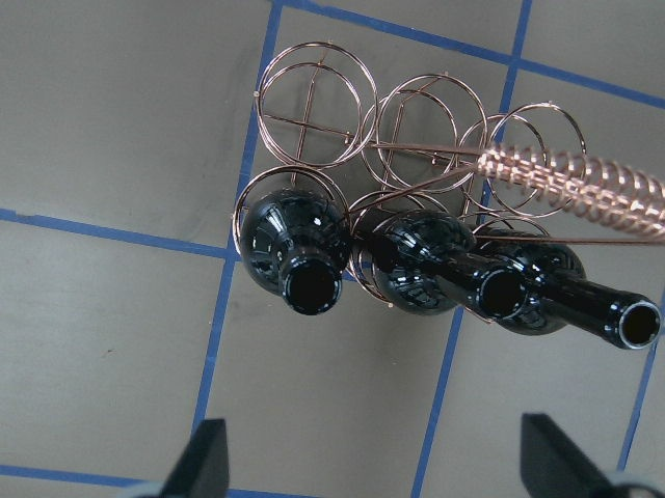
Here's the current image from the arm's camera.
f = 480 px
Along the tool's pointing axis, how far past the tip is the bottle @ <294, 233>? Answer: Estimated 12.5 centimetres.
hmm, the bottle @ <294, 233>... left of my hand or right? Answer: I'm going with left.
